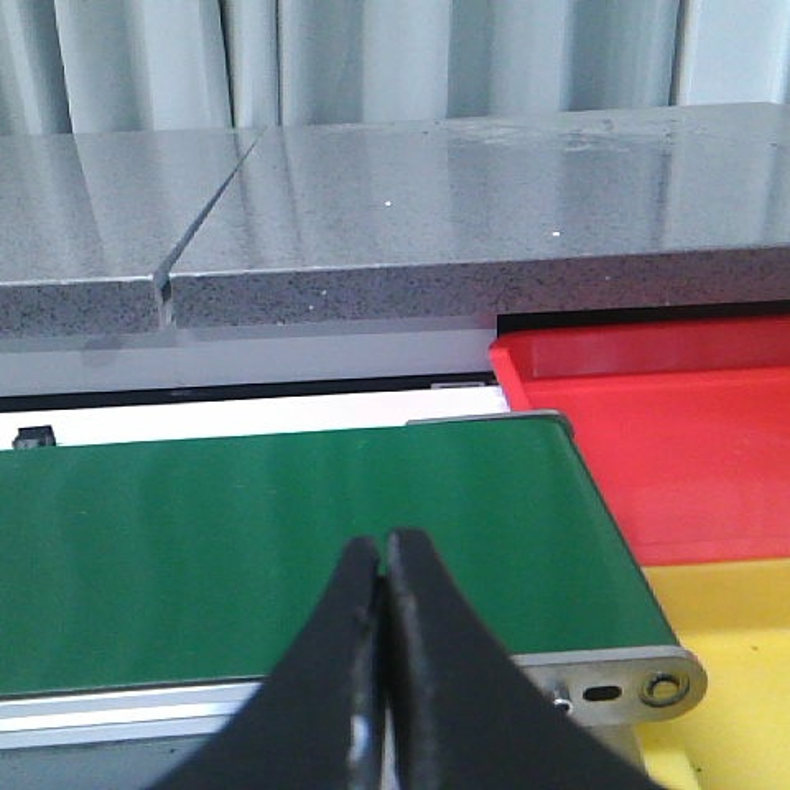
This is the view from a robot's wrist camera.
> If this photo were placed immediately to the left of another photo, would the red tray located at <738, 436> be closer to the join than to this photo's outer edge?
yes
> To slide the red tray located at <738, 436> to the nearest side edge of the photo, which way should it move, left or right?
right
